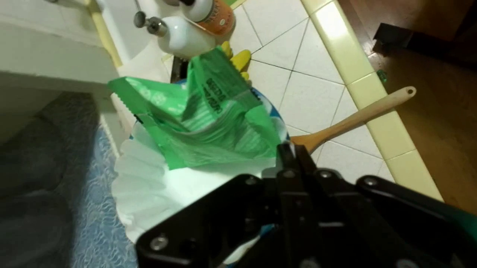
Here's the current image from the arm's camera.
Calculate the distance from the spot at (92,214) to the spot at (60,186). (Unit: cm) 5.6 cm or so.
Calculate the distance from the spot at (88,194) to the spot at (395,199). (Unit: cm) 29.0 cm or so.
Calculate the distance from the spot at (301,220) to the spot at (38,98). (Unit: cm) 31.7 cm or so.
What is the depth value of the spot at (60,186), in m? The spot at (60,186) sits about 0.307 m away.
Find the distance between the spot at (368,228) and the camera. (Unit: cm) About 8.5 cm.
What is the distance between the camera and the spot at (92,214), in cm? 28.9 cm or so.
